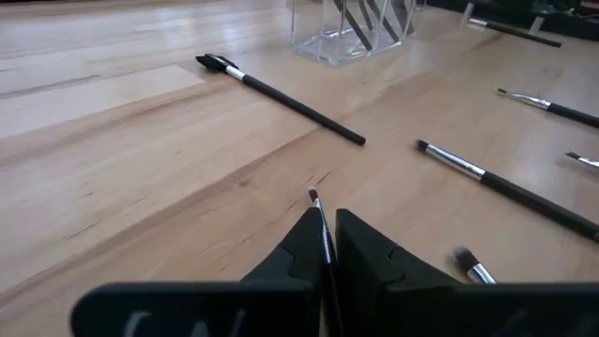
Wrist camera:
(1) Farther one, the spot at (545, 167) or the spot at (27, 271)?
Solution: the spot at (545, 167)
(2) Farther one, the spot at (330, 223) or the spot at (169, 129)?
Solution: the spot at (169, 129)
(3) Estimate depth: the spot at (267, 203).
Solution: 96 millimeters
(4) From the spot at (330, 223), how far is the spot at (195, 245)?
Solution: 40 millimeters
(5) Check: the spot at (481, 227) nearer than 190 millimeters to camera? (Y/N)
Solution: Y
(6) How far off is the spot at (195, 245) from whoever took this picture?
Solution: 83 millimeters
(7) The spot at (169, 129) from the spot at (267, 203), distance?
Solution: 57 millimeters
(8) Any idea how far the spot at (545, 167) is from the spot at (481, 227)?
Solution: 55 millimeters
